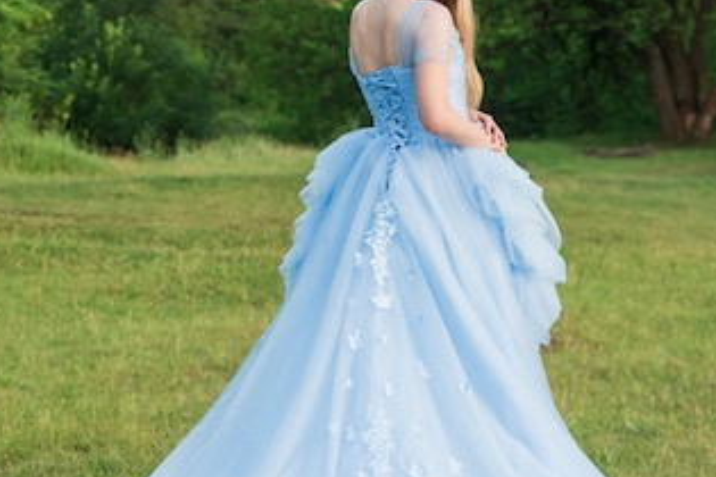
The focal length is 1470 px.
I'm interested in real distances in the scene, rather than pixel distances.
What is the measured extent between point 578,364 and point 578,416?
1.56m

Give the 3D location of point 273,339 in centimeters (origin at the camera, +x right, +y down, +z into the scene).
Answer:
(-28, 34, 495)

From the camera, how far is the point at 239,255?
13.4 metres

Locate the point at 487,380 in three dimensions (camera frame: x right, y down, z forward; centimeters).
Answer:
(43, 47, 483)

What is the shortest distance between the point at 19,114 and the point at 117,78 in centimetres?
698

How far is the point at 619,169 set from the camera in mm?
27180

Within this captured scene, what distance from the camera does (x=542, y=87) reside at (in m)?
41.4

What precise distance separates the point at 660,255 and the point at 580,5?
1974cm

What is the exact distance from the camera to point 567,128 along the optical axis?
4131cm

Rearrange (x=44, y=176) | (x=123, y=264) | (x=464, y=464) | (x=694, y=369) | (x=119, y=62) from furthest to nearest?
(x=119, y=62) > (x=44, y=176) > (x=123, y=264) > (x=694, y=369) > (x=464, y=464)

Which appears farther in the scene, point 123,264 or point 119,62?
point 119,62

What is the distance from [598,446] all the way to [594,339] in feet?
10.3

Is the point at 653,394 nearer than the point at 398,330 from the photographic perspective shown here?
No

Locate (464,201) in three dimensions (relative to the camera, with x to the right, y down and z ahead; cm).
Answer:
(36, -13, 501)

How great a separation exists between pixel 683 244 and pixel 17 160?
9.35 metres

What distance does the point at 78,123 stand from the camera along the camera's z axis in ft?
96.9

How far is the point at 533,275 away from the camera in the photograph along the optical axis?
5058mm

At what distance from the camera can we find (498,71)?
40711 mm

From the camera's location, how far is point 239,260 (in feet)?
43.4

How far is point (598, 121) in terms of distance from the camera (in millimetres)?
41055

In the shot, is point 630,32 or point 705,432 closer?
point 705,432

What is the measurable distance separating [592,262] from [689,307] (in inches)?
87.2

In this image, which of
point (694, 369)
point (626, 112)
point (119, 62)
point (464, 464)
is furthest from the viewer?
point (626, 112)
